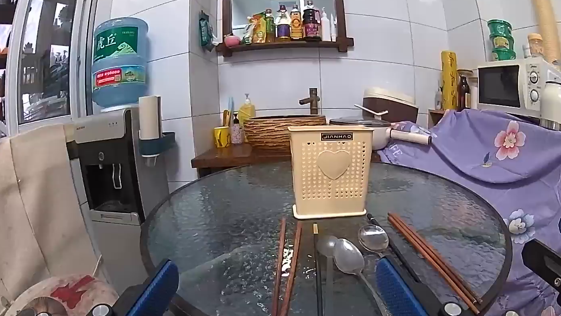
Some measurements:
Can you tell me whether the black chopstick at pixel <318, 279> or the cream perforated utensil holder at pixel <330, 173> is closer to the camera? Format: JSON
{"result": "black chopstick"}
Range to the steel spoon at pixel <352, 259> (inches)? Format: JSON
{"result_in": 11.1}
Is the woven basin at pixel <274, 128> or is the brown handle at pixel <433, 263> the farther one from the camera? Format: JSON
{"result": "woven basin"}
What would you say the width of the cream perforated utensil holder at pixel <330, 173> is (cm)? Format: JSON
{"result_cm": 13.3}
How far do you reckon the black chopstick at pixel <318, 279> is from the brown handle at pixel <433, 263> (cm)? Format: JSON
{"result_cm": 15.7}
